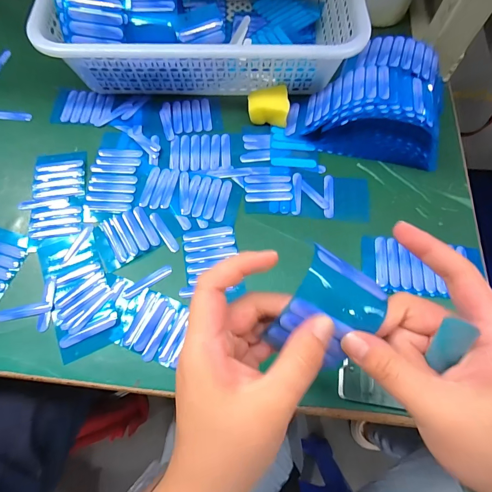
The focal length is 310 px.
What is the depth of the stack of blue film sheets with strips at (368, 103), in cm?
35.2
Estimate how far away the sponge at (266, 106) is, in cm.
37.3
